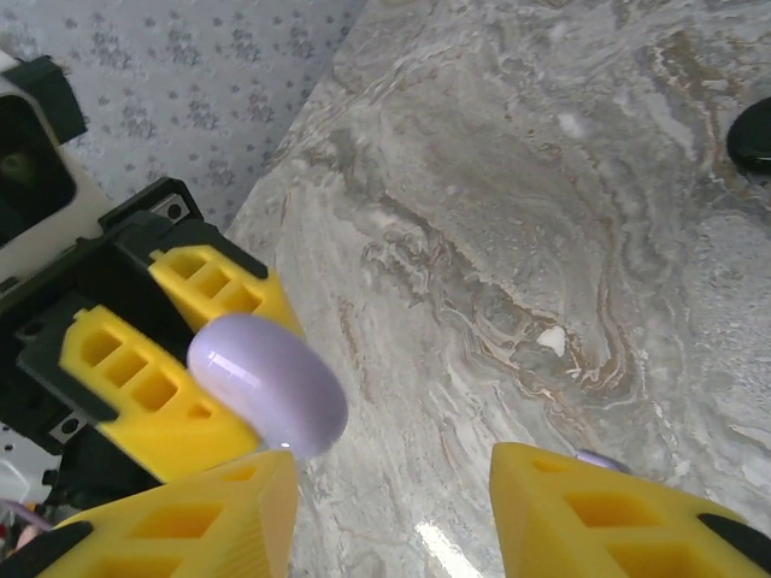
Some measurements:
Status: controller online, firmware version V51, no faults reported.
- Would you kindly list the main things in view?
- Yellow-fingered grippers, glossy lavender rounded object, marbled surface, floral-patterned backdrop, dark rounded object
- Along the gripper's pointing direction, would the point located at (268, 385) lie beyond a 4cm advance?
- No
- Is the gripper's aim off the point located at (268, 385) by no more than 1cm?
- No
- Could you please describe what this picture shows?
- A robotic gripper with yellow fingers holds a glossy, rounded lavender object above a grey and brown marbled surface, with another pair of yellow fingers in the foreground.
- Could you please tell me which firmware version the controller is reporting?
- V51
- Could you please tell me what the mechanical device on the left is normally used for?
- Gripping and holding objects
